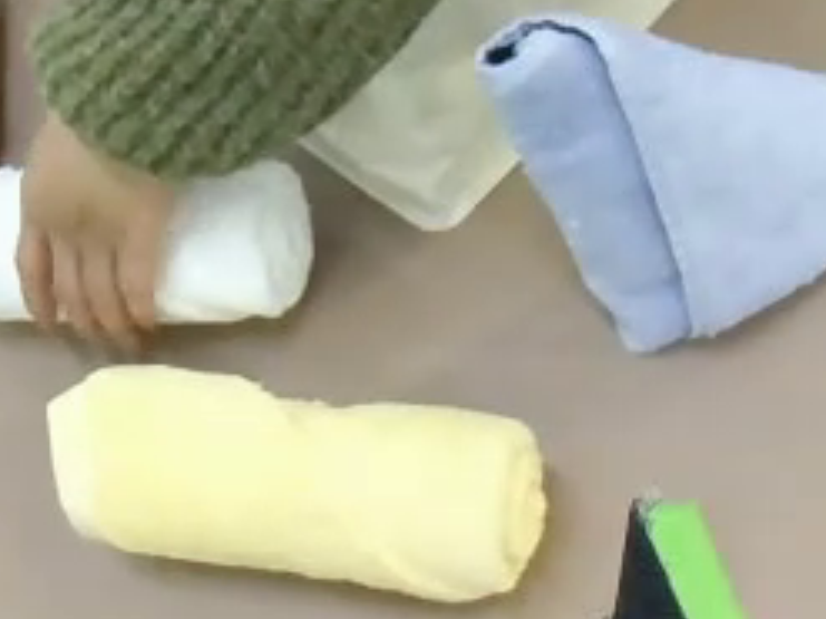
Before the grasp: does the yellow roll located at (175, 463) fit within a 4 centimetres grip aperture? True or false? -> false
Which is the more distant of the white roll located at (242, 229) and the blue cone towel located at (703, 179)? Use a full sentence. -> Of the white roll located at (242, 229) and the blue cone towel located at (703, 179), the one with the larger depth is the white roll.
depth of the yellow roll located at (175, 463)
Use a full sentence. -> The distance from the camera to the yellow roll located at (175, 463) is 54.1 centimetres.
